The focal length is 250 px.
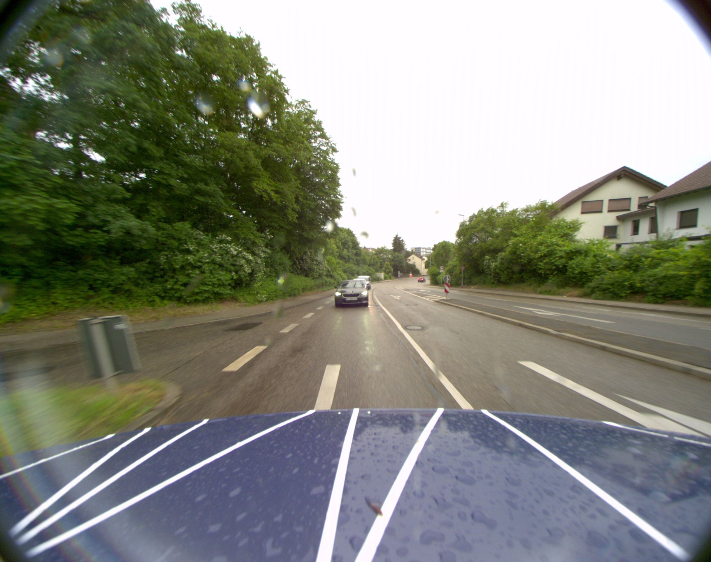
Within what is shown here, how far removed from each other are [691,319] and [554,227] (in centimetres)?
1384

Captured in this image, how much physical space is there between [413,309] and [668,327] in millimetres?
8240

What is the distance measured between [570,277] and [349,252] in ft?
164

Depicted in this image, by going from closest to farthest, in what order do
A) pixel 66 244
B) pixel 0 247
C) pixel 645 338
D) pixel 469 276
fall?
pixel 645 338 → pixel 0 247 → pixel 66 244 → pixel 469 276

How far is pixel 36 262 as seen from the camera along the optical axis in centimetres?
834

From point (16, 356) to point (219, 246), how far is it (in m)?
8.20

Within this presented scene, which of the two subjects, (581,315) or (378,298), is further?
(378,298)

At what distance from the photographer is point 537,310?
1153 centimetres

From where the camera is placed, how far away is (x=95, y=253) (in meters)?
9.47

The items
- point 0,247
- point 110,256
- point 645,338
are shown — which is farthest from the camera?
point 110,256

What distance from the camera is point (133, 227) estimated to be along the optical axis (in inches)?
331

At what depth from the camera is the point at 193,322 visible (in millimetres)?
9939

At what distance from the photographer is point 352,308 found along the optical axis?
14.3 metres

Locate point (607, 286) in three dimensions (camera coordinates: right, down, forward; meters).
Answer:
(14.47, 0.15, 14.42)

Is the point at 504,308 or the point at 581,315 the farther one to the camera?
the point at 504,308

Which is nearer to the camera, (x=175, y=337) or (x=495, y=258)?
(x=175, y=337)

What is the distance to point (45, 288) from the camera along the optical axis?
332 inches

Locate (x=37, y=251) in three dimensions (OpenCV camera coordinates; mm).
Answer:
(-10144, -1023, 7945)

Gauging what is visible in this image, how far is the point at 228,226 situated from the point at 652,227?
37.6 metres

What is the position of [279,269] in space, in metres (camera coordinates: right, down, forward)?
(-5.71, -1.03, 18.53)

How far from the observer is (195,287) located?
11676mm

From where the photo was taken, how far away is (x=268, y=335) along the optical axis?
7.54m

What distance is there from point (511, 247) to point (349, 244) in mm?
44987
